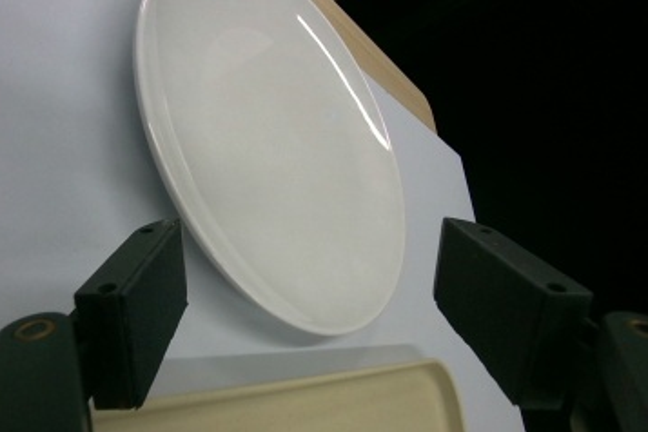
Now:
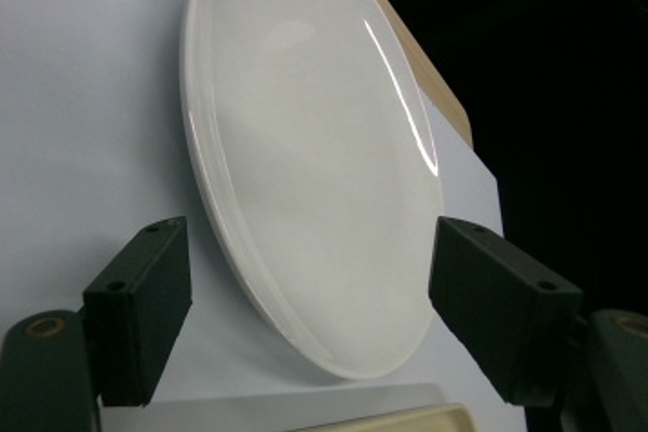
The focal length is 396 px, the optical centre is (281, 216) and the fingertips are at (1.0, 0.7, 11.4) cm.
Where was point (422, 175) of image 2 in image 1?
[377, 155]
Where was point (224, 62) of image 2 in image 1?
[175, 73]
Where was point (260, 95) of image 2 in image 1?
[212, 100]
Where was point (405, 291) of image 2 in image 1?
[371, 261]
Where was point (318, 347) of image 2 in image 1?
[297, 314]
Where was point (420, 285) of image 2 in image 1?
[384, 254]
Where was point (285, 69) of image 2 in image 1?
[232, 73]
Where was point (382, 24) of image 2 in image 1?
[319, 20]
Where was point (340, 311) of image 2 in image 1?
[310, 281]
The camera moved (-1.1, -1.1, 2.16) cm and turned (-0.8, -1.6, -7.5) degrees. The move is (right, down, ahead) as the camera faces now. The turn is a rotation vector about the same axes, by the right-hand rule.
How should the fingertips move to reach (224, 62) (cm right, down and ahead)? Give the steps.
Match in image 1: (175, 73)
Lens distortion: small
Corrected for the turn = (175, 73) rotated by (0.8, 1.6, 7.5) degrees = (206, 56)
Shift in x = 206 - 224 = -18 px
Pixels from centre = 206 - 281 = -75 px
Depth = (focal length * move right - pixels from centre * move ahead) / shift = (396 * (-1.1) - (-75) * 2.16) / (-18) = (-435.6 - (-162)) / (-18) = -273.6 / (-18) = 15.2 cm
Right of the camera = (x - centre x) * depth / focal length = (224 - 281) * 15.2 / 396 = -2.2 cm
Down from the camera = (y - centre y) * depth / focal length = (62 - 216) * 15.2 / 396 = -5.9 cm
From the fingertips = (right, down, depth) - fingertips = (-2.2, -5.9, 15.2) - (1.0, 0.7, 11.4) = (-3.2, -6.6, 3.8) cm
Would the fingertips close on that exact spot? no
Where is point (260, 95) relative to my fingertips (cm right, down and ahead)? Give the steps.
Match in image 1: (212, 100)
Lens distortion: small
Corrected for the turn = (212, 100) rotated by (0.8, 1.6, 7.5) degrees = (239, 87)
Shift in x = 239 - 260 = -21 px
Pixels from centre = 239 - 281 = -42 px
Depth = (focal length * move right - pixels from centre * move ahead) / shift = (396 * (-1.1) - (-42) * 2.16) / (-21) = (-435.6 - (-90.72)) / (-21) = -344.88 / (-21) = 16.4 cm
Right of the camera = (x - centre x) * depth / focal length = (260 - 281) * 16.4 / 396 = -0.9 cm
Down from the camera = (y - centre y) * depth / focal length = (95 - 216) * 16.4 / 396 = -5.0 cm
From the fingertips = (right, down, depth) - fingertips = (-0.9, -5.0, 16.4) - (1.0, 0.7, 11.4) = (-1.9, -5.7, 5.0) cm
Would the fingertips close on that exact spot? no
